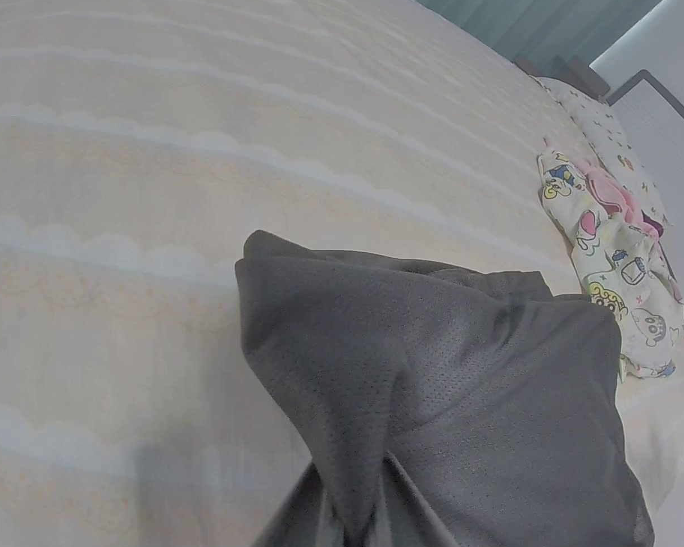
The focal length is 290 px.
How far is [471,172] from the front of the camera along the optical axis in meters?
0.255

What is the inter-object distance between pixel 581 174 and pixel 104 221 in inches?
21.08

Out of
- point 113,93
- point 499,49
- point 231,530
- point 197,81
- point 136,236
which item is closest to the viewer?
point 231,530

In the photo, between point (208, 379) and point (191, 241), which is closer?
point (208, 379)

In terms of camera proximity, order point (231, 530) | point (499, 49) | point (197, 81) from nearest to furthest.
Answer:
point (231, 530) < point (197, 81) < point (499, 49)

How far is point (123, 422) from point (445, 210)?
0.723 feet

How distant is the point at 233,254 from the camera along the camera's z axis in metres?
0.125

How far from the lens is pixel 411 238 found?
176mm

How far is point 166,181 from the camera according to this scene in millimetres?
128

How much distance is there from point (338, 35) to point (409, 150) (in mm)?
205

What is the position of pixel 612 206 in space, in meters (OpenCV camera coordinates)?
(0.389, -0.107, 0.323)

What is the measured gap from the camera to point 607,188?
0.344 m

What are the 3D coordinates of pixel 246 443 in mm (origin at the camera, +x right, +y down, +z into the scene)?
(-35, 61, 92)

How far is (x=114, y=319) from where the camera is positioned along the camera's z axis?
0.304 feet

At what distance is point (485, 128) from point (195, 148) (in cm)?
34.7

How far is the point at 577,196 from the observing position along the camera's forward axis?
288mm

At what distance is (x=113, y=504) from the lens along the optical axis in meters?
0.064

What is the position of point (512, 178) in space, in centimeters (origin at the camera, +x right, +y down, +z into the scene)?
(19.2, -11.1, 29.7)

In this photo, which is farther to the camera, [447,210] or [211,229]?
[447,210]

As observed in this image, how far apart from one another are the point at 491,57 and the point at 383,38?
674 millimetres

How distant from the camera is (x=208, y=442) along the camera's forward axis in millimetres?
88

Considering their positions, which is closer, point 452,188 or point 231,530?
point 231,530

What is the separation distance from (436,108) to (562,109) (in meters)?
1.024
